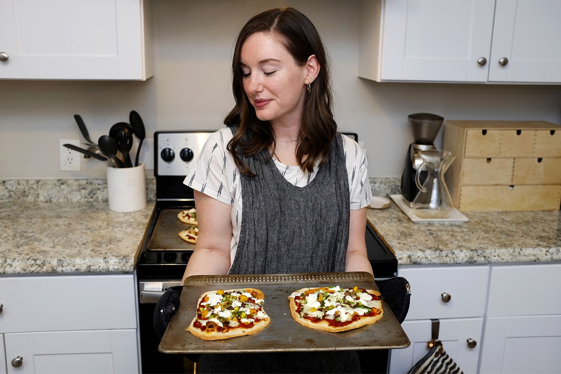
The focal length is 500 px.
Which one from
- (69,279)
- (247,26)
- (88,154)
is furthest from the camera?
(88,154)

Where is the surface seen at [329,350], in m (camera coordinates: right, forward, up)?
(0.10, 0.98, -0.32)

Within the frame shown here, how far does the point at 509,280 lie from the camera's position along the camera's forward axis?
5.62 feet

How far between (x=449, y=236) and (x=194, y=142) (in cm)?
106

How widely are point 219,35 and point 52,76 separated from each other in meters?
0.67

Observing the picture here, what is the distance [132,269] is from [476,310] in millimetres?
1172

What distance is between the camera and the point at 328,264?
1413 mm

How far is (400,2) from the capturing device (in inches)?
68.7

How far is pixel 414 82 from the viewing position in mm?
1873

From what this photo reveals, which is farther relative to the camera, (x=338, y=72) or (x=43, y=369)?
(x=338, y=72)

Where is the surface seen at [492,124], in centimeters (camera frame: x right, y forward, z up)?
(87, 204, 26)

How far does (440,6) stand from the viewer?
1.75 m

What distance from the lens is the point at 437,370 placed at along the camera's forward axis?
1.70m

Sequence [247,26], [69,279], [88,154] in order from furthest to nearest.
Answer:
[88,154]
[69,279]
[247,26]

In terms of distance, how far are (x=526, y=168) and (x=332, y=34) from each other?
96cm

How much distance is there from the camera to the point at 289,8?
1308mm

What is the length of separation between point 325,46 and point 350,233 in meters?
0.95

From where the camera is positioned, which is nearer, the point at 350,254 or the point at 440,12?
the point at 350,254

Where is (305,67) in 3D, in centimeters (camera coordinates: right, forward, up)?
(7, 132, 32)

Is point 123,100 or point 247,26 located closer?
point 247,26

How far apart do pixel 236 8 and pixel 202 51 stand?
22cm

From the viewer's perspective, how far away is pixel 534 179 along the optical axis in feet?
6.64

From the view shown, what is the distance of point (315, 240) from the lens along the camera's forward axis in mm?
1387
